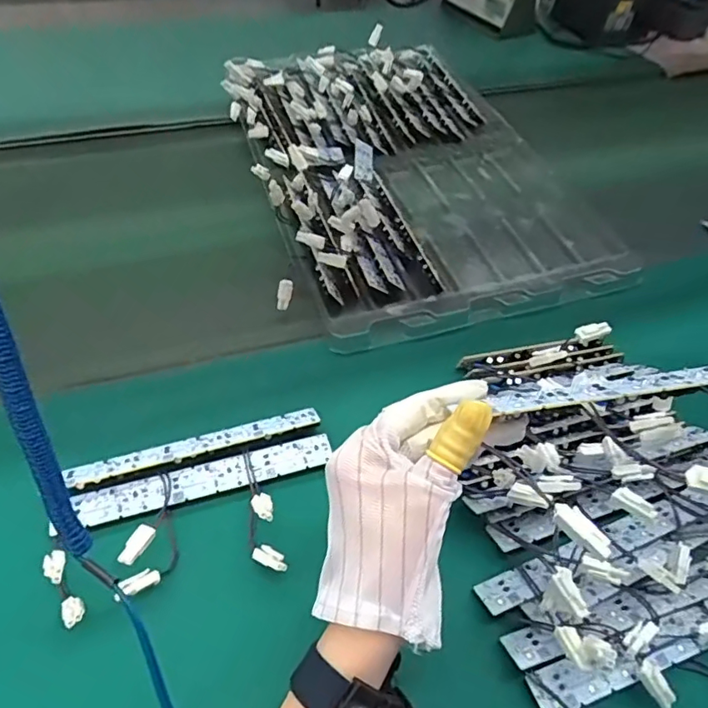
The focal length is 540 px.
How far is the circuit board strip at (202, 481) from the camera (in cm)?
37.9
